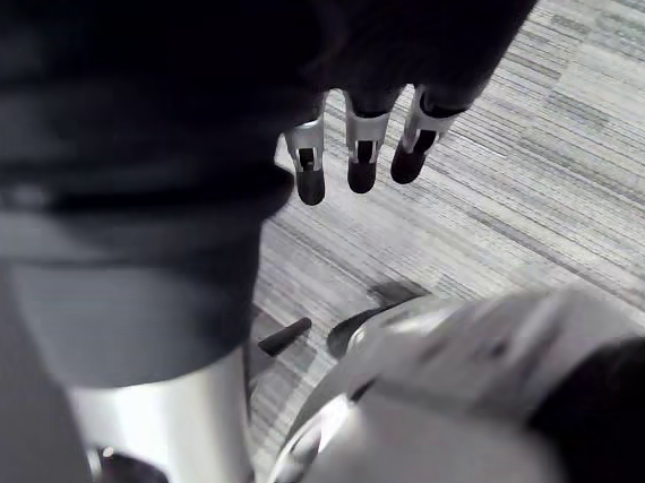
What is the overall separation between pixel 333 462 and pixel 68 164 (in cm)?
11.3

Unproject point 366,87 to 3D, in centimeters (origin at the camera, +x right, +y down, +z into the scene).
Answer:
(0.9, -3.2, 7.3)

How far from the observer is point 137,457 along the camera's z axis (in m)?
0.058

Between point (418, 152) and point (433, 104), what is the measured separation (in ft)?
0.154

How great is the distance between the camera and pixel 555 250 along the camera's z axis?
0.538m

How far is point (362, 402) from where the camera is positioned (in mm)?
132

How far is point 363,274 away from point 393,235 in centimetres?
9.1

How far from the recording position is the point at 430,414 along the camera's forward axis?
0.111 m

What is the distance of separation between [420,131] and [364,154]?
1.12 inches

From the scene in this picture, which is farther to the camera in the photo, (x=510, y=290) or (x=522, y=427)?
(x=510, y=290)

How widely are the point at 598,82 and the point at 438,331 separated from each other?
577 mm

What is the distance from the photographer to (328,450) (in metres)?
0.115

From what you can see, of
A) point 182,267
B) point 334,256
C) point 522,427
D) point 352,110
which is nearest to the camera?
point 182,267

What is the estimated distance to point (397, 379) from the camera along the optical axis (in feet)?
0.448

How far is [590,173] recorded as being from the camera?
0.524 meters

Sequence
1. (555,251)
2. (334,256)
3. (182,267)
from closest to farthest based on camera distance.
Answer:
(182,267)
(555,251)
(334,256)

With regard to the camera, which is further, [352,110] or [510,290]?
[510,290]

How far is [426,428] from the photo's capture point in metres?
0.107

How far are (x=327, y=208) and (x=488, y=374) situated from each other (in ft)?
1.887

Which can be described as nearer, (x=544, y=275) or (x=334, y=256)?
(x=544, y=275)

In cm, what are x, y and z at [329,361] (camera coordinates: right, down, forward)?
(1.5, 24.1, 68.0)

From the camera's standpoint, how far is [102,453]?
0.059m

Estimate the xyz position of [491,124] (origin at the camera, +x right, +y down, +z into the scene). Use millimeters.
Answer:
(275, -189, 575)
